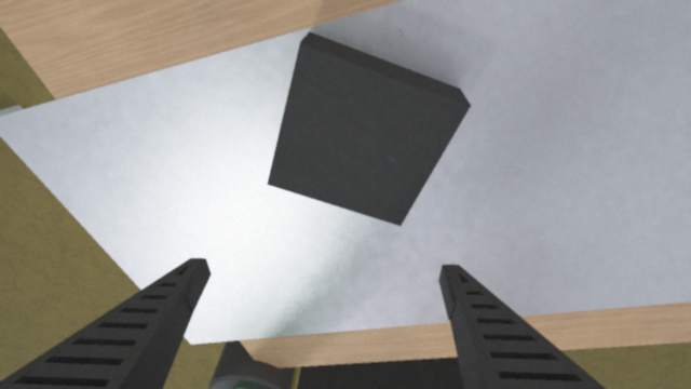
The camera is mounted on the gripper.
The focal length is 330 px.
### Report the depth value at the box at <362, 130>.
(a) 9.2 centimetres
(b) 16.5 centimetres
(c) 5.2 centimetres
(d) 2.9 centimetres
b

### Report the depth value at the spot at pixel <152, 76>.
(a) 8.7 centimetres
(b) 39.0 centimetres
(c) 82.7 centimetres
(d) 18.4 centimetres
d

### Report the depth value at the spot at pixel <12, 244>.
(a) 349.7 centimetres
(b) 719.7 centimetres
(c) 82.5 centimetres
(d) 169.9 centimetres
d

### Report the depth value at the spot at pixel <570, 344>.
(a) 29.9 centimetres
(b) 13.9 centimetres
a

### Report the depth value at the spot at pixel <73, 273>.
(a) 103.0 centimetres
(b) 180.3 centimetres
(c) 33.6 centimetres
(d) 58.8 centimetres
b

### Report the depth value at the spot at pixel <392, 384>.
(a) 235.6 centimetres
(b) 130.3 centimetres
b

